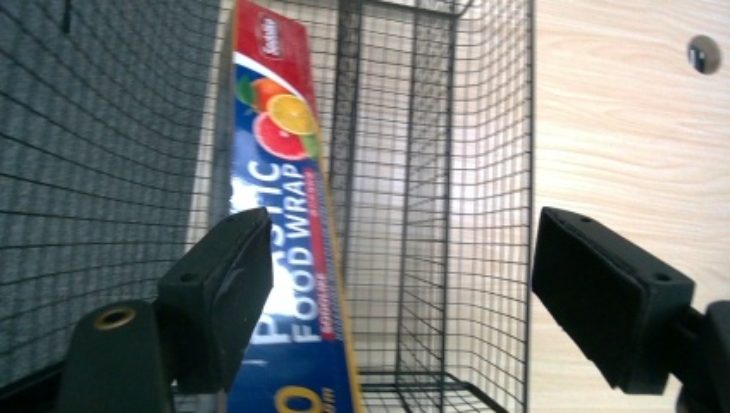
> Is the gap between the camera and the plastic food wrap box at column 284, row 214 smaller than 30cm?
yes
> am i right that the point at column 334, row 55 is further from camera than the point at column 591, row 126
no
> Please report the distance between the lens and the point at column 460, row 88. Give it in centimetres. Leave out the unit.
37.2
> How far does the camera sit from the point at column 686, row 246 (centimetres)? Leave out the unit.
41.6
> Not the pixel distance, the real one: how far is the plastic food wrap box at column 284, row 214 from the point at column 686, row 246 (centimetres)? Leave out the unit.
46.9
> What depth would a depth sensor at the camera report for the point at column 472, row 143 (centimetres)? Leave out the unit.
37.1
> Estimate the distance between the camera and the point at column 539, row 143. Give it in centimetres. Leave out the unit.
38.7
